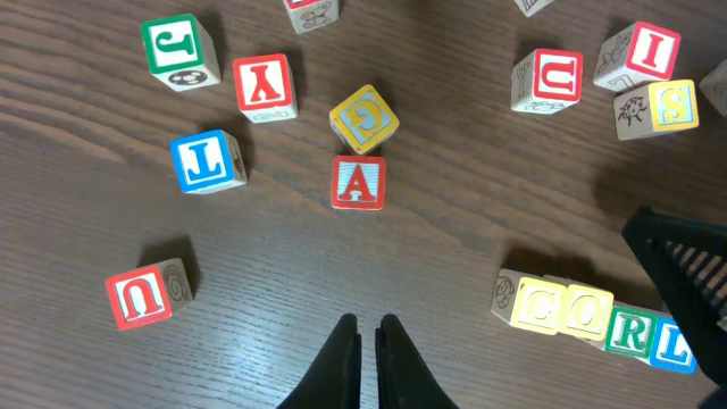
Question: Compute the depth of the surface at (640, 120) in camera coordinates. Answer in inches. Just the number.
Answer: 9.1

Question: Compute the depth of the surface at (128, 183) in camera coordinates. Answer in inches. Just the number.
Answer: 9.1

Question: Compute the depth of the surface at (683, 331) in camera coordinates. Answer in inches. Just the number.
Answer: 6.7

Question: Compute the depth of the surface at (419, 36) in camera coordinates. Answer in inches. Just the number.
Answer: 9.6

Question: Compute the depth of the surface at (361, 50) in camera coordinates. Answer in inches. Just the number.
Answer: 9.5

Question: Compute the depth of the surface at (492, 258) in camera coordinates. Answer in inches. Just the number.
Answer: 9.7

